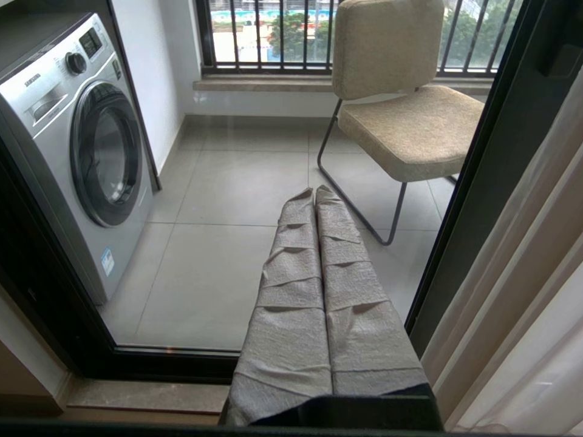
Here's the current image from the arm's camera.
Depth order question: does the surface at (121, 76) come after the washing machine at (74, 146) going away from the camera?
yes

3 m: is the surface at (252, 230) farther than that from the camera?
no

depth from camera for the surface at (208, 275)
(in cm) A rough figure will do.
132 cm

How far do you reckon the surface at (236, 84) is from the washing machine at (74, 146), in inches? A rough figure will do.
38 in

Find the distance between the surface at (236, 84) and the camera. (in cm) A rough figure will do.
177 cm

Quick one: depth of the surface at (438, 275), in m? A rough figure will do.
0.70 m

